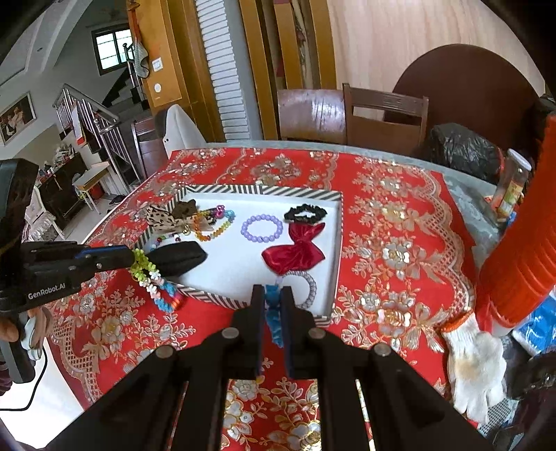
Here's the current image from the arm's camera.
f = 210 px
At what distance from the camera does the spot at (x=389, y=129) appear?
72.0 centimetres
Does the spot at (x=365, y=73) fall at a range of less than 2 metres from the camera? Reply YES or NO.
YES
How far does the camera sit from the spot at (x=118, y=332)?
24.4 centimetres
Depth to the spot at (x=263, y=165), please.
52.8 centimetres
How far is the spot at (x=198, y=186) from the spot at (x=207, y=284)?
23.1 centimetres
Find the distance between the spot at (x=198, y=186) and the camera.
42.8 centimetres
